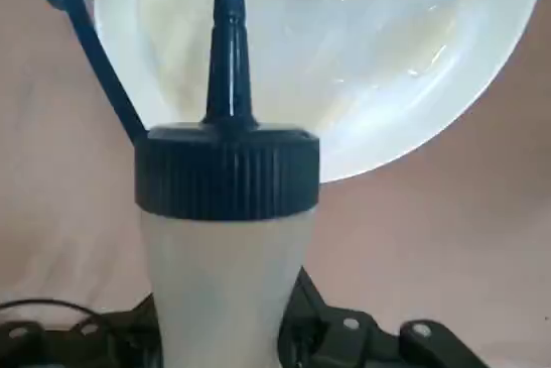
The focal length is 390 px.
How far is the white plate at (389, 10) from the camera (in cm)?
17.2
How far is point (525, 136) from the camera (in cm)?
25.7
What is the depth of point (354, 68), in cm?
20.0
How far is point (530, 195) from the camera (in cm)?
30.5
